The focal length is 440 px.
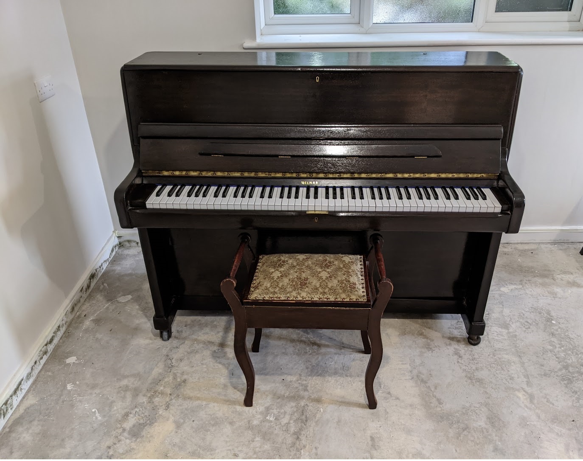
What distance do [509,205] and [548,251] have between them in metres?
1.29

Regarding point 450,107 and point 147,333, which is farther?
point 147,333

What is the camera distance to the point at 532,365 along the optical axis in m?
1.81

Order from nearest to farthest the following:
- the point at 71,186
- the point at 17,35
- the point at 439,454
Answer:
1. the point at 439,454
2. the point at 17,35
3. the point at 71,186

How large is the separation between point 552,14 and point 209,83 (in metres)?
1.85

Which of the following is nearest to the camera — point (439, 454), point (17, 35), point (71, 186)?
point (439, 454)

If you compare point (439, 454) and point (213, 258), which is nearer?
point (439, 454)

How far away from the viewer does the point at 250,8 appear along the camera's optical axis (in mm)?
2070

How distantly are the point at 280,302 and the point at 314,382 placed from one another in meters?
0.48

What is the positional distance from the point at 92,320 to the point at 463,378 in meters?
1.67

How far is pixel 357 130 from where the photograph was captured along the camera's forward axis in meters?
1.67

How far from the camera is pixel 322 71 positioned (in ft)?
5.34

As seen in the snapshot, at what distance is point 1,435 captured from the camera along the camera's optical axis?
5.16 ft

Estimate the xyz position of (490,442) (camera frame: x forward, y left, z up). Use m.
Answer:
(1.51, -0.68, -0.72)

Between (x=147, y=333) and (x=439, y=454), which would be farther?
(x=147, y=333)

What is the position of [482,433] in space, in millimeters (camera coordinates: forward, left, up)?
(1543, -662, -705)

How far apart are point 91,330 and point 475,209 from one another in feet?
5.64

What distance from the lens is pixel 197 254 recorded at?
1.94 m

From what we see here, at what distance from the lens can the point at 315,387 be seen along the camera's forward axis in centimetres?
173

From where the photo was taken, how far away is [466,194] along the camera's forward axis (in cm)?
160

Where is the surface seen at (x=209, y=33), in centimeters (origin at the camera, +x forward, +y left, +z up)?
(213, 39, 94)

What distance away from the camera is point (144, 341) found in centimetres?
198

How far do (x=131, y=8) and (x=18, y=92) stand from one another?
68 centimetres
